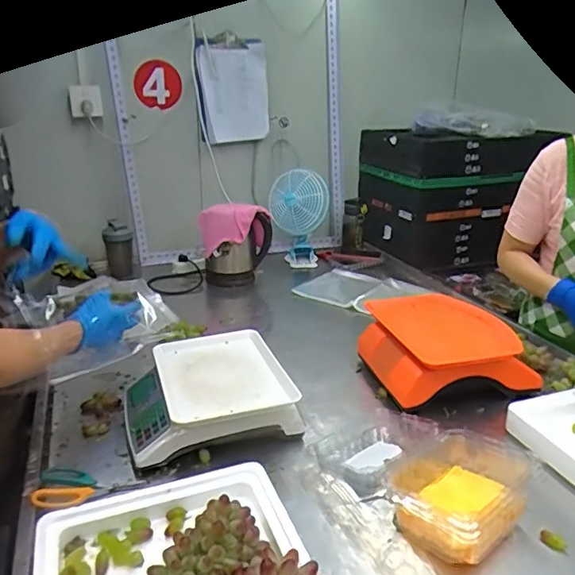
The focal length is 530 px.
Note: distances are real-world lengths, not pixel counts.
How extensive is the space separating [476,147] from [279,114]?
0.601m

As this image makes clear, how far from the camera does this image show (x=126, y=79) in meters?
1.387

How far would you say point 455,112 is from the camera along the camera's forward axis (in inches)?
68.18

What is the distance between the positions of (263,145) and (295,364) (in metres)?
0.760

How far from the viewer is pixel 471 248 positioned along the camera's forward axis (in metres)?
1.723

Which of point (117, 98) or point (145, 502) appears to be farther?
point (117, 98)

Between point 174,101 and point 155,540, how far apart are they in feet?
3.778

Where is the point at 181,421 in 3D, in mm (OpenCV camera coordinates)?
(-160, 202, 797)

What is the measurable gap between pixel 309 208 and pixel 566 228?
27.76 inches

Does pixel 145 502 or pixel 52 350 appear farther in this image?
pixel 52 350

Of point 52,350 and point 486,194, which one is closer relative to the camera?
point 52,350

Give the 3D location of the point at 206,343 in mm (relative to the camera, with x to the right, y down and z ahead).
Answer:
(-161, 111, 1047)

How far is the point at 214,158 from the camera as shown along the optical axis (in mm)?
1549

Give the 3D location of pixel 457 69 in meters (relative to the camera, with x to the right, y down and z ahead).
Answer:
(0.590, -0.759, 1.841)

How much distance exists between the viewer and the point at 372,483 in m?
0.734

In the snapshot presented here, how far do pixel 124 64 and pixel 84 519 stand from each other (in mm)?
1072

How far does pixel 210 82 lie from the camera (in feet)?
4.807

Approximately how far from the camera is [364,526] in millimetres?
730

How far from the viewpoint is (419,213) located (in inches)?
63.74

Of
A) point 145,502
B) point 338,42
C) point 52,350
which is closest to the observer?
point 145,502

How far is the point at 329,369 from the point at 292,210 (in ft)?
1.907

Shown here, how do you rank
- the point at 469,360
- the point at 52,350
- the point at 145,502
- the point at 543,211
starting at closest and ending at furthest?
the point at 145,502 → the point at 52,350 → the point at 469,360 → the point at 543,211

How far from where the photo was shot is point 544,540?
70.0 cm
